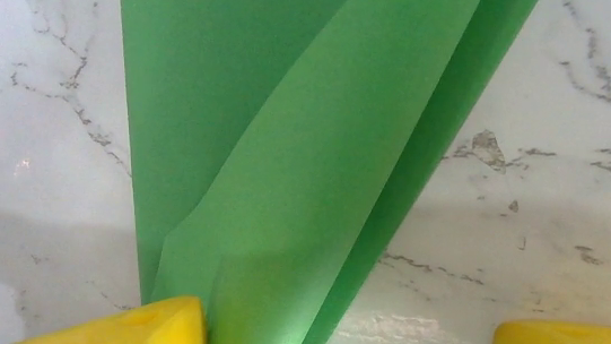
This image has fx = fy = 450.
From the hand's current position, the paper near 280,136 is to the left.
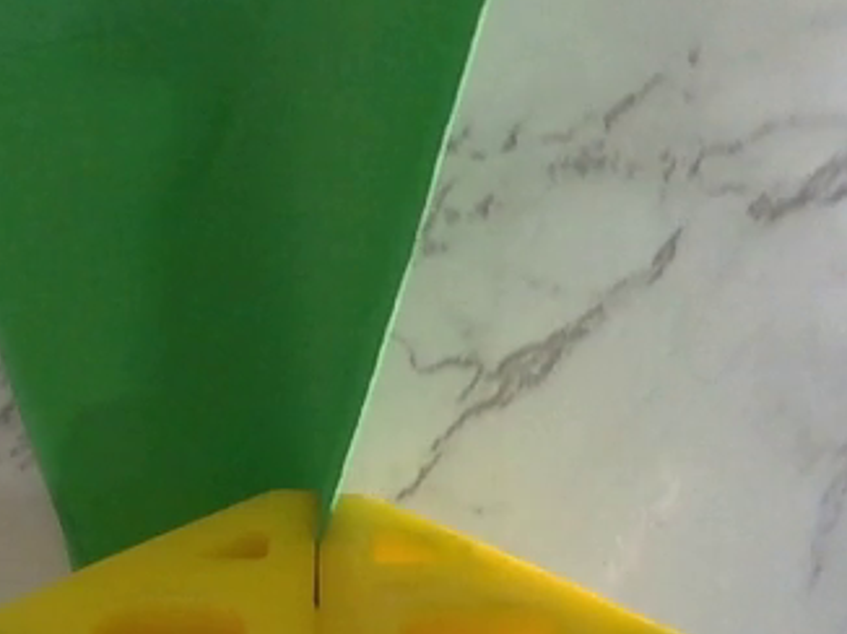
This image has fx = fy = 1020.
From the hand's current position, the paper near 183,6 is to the left.
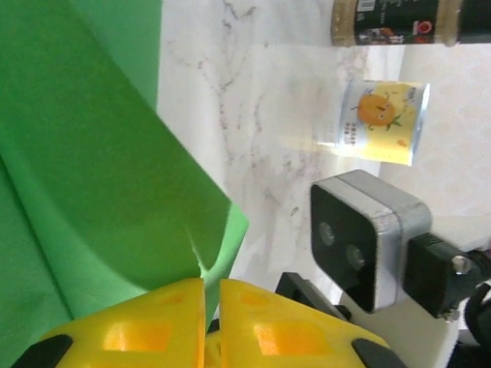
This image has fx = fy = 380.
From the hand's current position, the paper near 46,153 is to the left.
